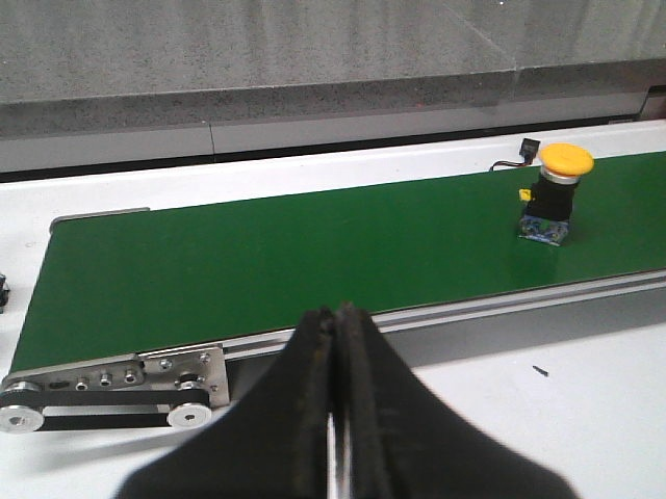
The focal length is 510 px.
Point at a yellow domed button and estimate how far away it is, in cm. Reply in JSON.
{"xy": [569, 160], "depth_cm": 38.0}
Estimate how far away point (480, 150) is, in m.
0.657
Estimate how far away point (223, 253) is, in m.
0.397
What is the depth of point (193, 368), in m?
0.339
